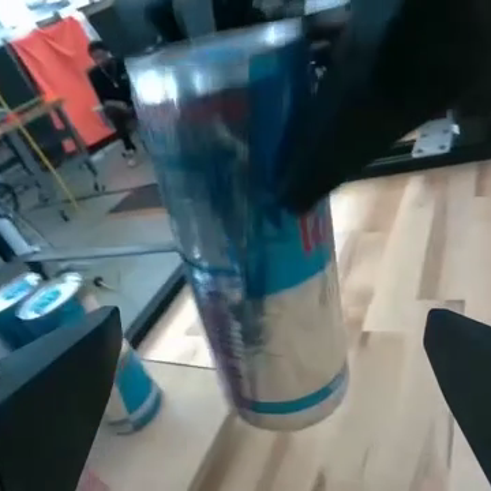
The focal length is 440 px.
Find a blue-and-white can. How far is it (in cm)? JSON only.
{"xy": [53, 308], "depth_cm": 31.1}
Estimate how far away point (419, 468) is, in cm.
29.8
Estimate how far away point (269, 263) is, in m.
0.13
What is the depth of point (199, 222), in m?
0.13
